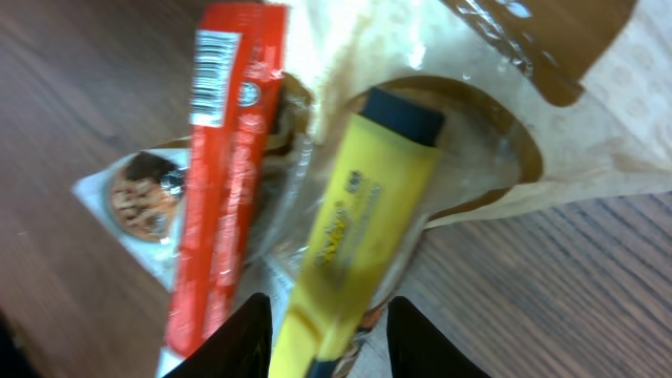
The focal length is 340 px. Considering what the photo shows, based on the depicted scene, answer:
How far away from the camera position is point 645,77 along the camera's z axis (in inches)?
3.34

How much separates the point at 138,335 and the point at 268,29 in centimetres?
20.2

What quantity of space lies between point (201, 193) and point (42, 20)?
208mm

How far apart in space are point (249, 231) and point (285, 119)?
0.04m

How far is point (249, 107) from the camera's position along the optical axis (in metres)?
0.11

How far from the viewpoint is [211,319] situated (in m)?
0.12

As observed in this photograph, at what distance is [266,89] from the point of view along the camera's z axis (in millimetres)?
108

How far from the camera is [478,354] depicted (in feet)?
0.43

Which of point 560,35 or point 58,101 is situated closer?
point 560,35

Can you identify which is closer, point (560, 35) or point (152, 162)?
point (560, 35)

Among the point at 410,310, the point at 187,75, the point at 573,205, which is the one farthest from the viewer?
the point at 187,75

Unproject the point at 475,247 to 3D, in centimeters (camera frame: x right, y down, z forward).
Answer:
(5.4, 2.3, 13.0)

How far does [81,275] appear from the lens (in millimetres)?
227

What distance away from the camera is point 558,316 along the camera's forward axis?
0.12m

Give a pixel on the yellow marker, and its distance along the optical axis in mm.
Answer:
(357, 219), 91 mm

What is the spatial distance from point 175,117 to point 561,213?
0.18 meters

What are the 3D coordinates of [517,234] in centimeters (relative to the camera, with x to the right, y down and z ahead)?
(6.7, 1.7, 12.4)

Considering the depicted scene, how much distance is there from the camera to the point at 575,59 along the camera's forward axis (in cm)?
8.3

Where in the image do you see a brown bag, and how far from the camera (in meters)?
(546, 158), 0.087 meters
